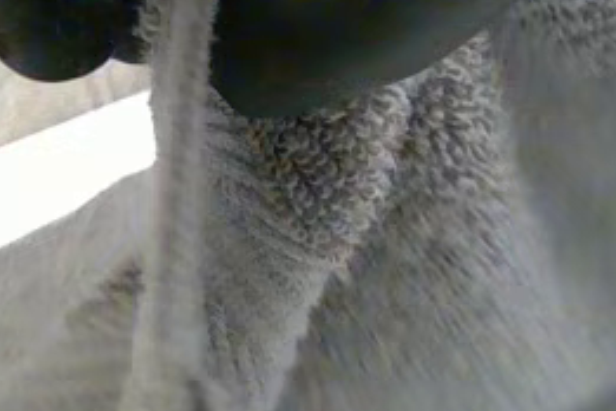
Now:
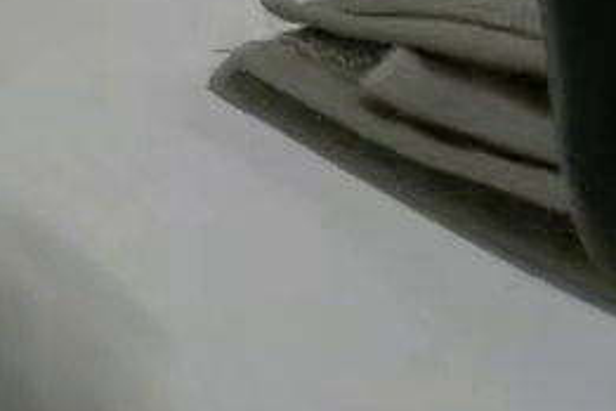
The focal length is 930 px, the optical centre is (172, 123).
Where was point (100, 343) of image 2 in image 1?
out of view
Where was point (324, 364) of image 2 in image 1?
out of view
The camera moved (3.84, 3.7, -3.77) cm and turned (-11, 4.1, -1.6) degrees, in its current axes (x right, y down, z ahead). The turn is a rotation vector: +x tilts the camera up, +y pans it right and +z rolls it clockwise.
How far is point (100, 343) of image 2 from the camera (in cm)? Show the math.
In image 1: out of view, so can't triangulate
Depth by eye: about 26.5 cm
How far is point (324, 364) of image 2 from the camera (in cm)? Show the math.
In image 1: out of view, so can't triangulate
Depth by eye: about 24.8 cm
